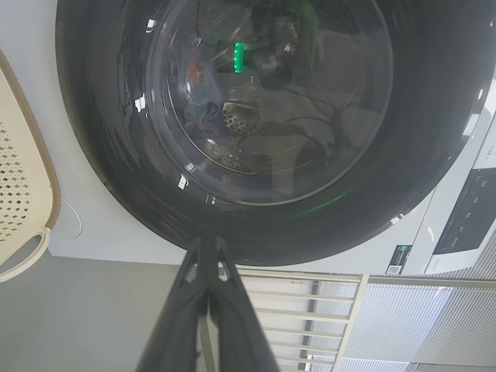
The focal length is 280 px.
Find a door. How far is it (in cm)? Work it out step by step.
Pixel: (417, 146)
Edges: (74, 132), (462, 132)
Apparent size = 462 - 74 = 388 px
Real size ~ 43.5 cm
Distance from the camera = focal length * real size / apparent size = 280 * 43.5 / 388 = 31.4 cm
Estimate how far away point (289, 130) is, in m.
0.361
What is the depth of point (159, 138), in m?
0.383
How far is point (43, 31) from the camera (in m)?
0.329
